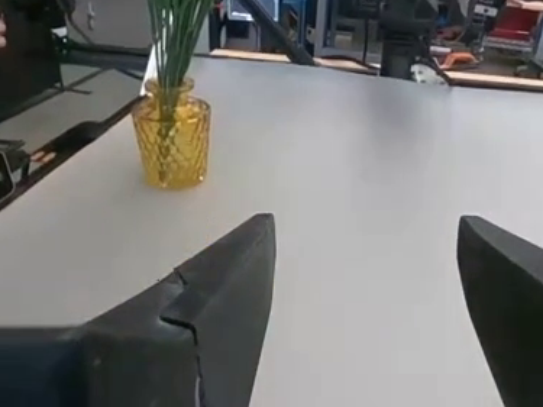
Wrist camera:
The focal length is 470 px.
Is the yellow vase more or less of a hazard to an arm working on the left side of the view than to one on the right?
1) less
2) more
2)
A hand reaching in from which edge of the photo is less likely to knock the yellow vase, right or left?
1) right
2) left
1)
